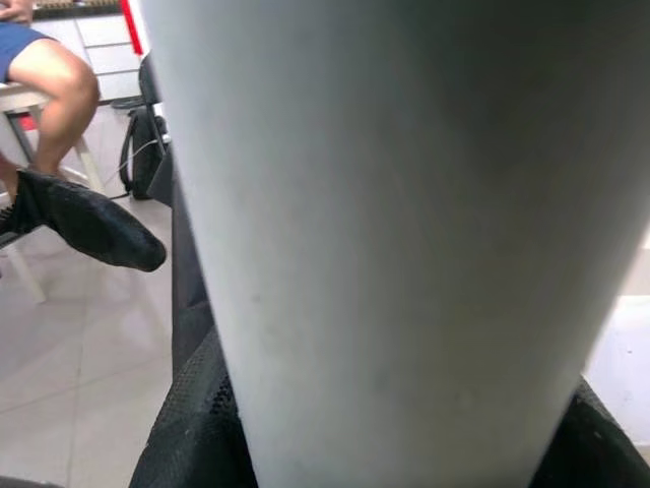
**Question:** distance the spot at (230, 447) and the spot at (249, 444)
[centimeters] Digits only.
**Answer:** 0.4

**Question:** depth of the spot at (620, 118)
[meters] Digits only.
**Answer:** 0.041

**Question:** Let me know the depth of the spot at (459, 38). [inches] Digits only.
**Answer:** 1.4

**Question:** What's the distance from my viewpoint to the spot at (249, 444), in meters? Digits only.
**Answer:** 0.063

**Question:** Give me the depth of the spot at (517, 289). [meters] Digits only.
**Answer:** 0.048

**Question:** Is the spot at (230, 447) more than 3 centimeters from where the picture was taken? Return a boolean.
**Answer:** True

